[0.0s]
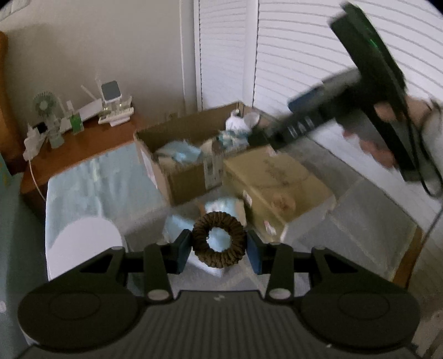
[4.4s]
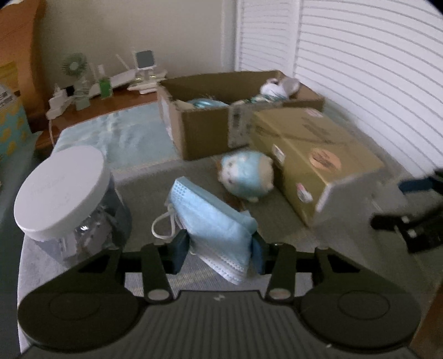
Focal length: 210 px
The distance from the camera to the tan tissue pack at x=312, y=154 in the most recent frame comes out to 159 mm.
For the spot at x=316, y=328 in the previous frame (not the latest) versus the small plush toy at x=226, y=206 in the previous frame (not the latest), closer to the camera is the spot at x=316, y=328 in the previous frame (not the latest).
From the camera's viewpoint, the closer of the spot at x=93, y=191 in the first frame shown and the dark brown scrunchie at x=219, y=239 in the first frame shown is the dark brown scrunchie at x=219, y=239 in the first frame shown.
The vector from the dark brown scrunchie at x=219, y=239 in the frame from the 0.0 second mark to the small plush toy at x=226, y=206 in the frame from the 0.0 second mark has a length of 41 mm.
